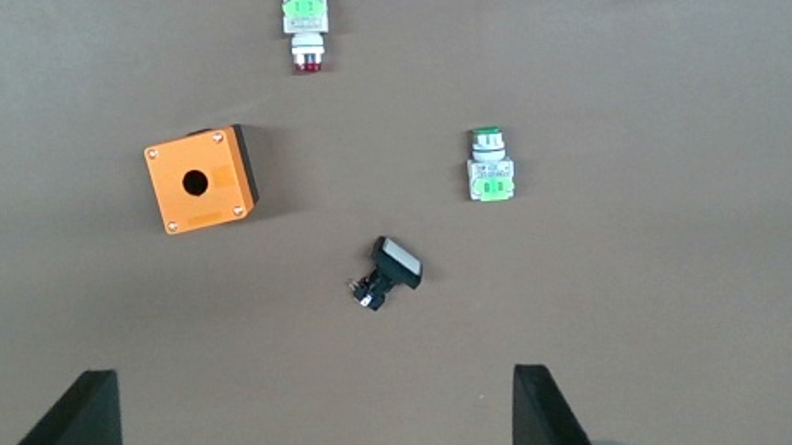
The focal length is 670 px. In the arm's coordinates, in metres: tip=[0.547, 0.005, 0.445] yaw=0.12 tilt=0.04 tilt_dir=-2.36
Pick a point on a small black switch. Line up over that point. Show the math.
Small black switch: at (389, 272)
Going straight down, the gripper lands at: (368, 142)
Error right in the image ≈ 0.017 m
Error up in the image ≈ -0.113 m
Image right, in the arm's axes = (cos(yaw), sin(yaw)) = (cos(0.12), sin(0.12)) = (0.993, 0.120)
Image up, in the arm's axes = (-sin(yaw), cos(yaw)) = (-0.120, 0.993)
Move = error right · image right + error up · image up = 0.017 · (0.993, 0.120) + (-0.113) · (-0.120, 0.993) = (0.030, -0.110) m
Target = tip + move = (0.547, 0.005) + (0.030, -0.110) = (0.577, -0.105) m
Length of the move = √(0.030² + (-0.110)²) = 0.114 m
Lined up already (within 0.02 m)? 0.114 ≥ 0.02, so no
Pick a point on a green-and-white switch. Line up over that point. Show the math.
Green-and-white switch: at (492, 169)
Going straight down, the gripper lands at: (368, 142)
Error right in the image ≈ 0.108 m
Error up in the image ≈ -0.022 m
Image right, in the arm's axes = (cos(yaw), sin(yaw)) = (cos(0.12), sin(0.12)) = (0.993, 0.120)
Image up, in the arm's axes = (-sin(yaw), cos(yaw)) = (-0.120, 0.993)
Move = error right · image right + error up · image up = 0.108 · (0.993, 0.120) + (-0.022) · (-0.120, 0.993) = (0.110, -0.009) m
Target = tip + move = (0.547, 0.005) + (0.110, -0.009) = (0.657, -0.004) m
Length of the move = √(0.110² + (-0.009)²) = 0.110 m
Lined up already (within 0.02 m)? 0.110 ≥ 0.02, so no
